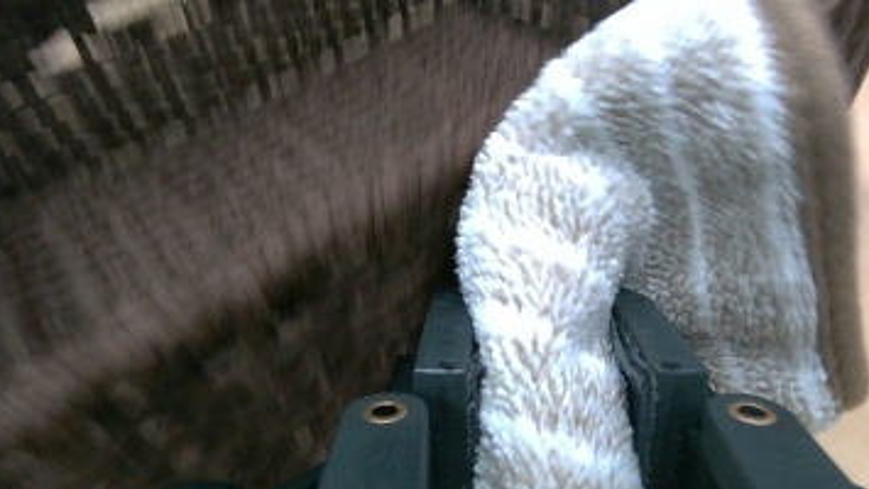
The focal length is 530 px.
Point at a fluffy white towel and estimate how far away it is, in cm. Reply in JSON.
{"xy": [657, 209], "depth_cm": 9.6}
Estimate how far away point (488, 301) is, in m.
0.088
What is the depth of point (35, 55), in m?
0.237
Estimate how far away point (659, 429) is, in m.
0.078
